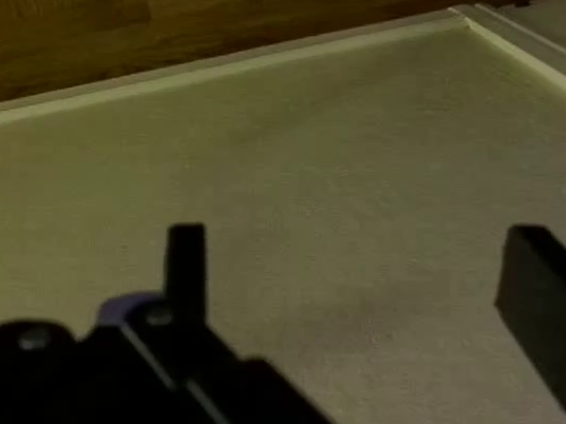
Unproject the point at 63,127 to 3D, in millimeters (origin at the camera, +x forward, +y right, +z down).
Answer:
(1173, -339, -132)

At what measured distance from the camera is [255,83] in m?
1.191

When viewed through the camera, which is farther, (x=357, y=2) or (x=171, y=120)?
(x=357, y=2)

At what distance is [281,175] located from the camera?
0.776 m

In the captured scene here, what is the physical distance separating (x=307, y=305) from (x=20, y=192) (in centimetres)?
50.5

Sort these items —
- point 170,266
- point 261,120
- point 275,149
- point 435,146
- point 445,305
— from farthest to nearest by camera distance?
1. point 261,120
2. point 275,149
3. point 435,146
4. point 445,305
5. point 170,266

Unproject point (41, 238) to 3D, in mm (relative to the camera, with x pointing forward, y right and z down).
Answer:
(733, -234, 26)

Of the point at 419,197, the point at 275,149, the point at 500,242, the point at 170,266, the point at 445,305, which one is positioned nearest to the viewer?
the point at 170,266

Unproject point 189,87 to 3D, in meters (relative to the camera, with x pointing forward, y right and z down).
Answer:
(1.252, -0.153, -0.204)

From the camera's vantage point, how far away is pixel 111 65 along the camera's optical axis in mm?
1396

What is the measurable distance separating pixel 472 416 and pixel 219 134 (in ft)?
2.062

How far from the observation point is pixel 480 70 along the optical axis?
1.007 metres

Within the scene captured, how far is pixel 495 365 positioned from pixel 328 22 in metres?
1.040

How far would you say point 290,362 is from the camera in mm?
462

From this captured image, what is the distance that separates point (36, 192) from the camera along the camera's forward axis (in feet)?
2.898

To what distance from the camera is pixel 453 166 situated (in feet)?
2.346

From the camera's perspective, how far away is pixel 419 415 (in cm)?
40.1

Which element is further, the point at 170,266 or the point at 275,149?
the point at 275,149

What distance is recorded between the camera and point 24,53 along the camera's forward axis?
4.536ft

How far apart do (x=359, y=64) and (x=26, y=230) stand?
23.27 inches

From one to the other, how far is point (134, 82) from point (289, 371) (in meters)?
0.960

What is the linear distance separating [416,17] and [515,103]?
539mm

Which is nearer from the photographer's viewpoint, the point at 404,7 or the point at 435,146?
the point at 435,146
